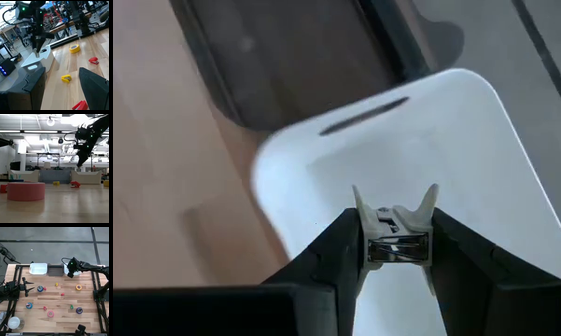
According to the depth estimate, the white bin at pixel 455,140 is 21.0 cm from the camera.
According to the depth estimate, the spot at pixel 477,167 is 19.4 cm from the camera.
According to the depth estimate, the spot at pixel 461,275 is 6.9 cm from the camera.
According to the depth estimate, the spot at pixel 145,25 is 21.1 cm from the camera.
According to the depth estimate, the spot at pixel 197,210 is 19.7 cm from the camera.
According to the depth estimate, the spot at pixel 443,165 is 22.4 cm from the camera.
